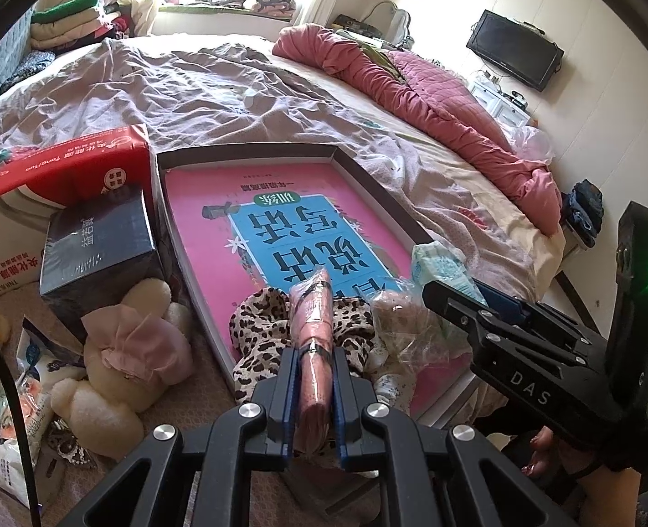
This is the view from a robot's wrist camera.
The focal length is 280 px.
Operator: Is it the case that the pink bow at [123, 358] is closer to the camera than the shallow dark-rimmed cardboard tray at [367, 183]?
Robot: Yep
Operator: The dark blue box at [96, 248] further away than the point at [131, 214]?
Robot: Nope
Operator: i need the depth for the point at [531, 185]
Robot: Looks like 60.5 centimeters.
Operator: Say the depth of the point at [550, 331].
Robot: 13.6 centimeters, roughly.
